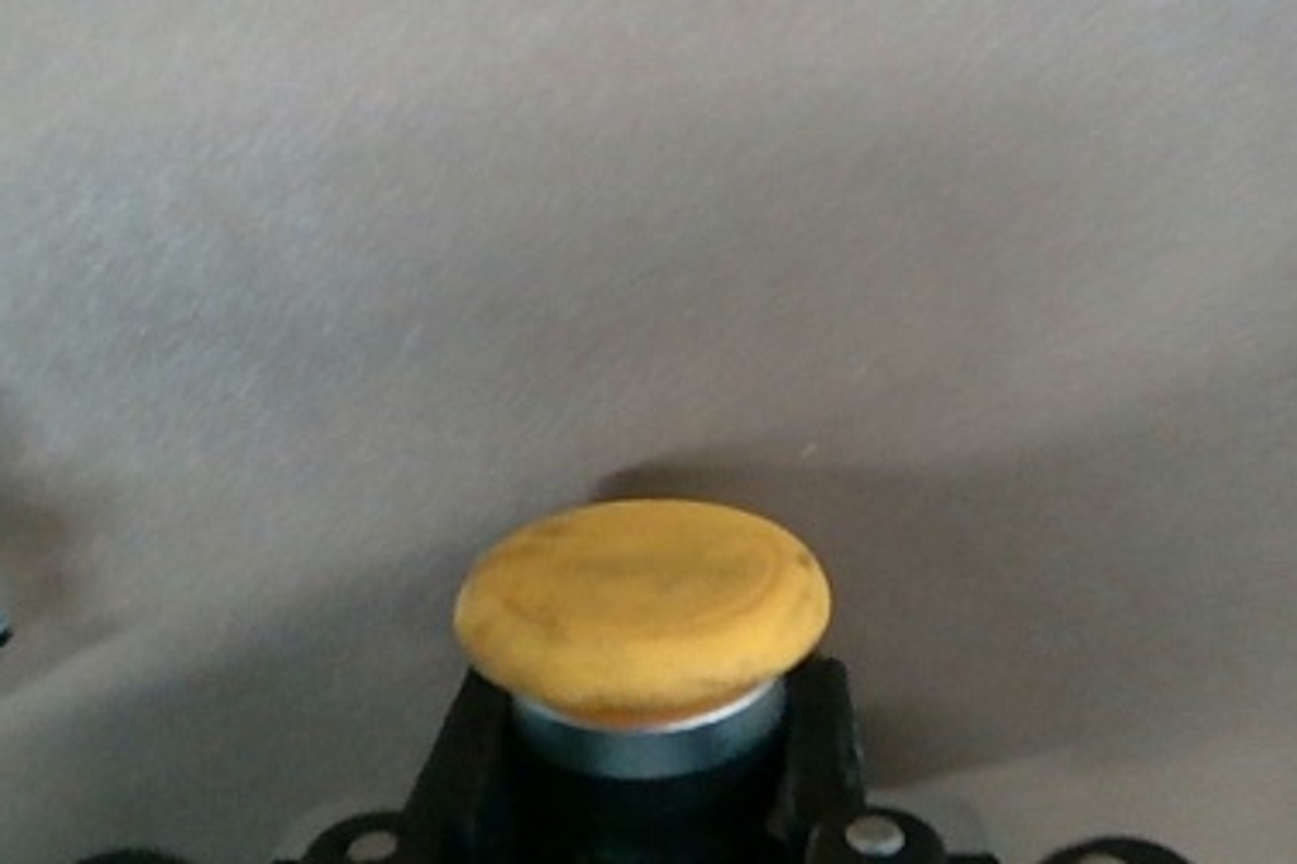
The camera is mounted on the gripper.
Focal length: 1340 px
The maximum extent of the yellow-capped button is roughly 40 millimetres.
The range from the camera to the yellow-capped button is 136 millimetres.
